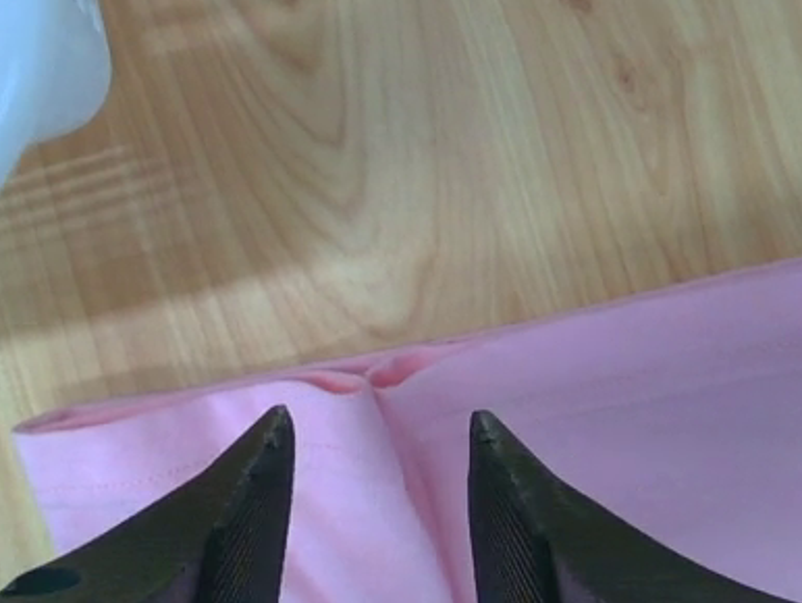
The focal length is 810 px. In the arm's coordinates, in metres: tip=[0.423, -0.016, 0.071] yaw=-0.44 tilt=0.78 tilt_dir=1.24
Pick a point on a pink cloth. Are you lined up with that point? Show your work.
Pink cloth: at (736, 412)
Where the gripper would land if it went straight down: (402, 393)
Offset right in the image: about 0.082 m
Offset up in the image: about -0.003 m
Image right, in the arm's axes = (cos(yaw), sin(yaw)) = (cos(-0.44), sin(-0.44)) = (0.905, -0.426)
Image up, in the arm's axes = (-sin(yaw), cos(yaw)) = (0.426, 0.905)
Move = offset right * image right + offset up * image up = 0.082 * (0.905, -0.426) + (-0.003) * (0.426, 0.905) = (0.073, -0.038) m
Goal = tip + move = (0.423, -0.016) + (0.073, -0.038) = (0.496, -0.054) m
Distance to move = sqrt(0.073^2 + (-0.038)^2) = 0.082 m
Lined up (within 0.02 m)? 0.082 >= 0.02, so no
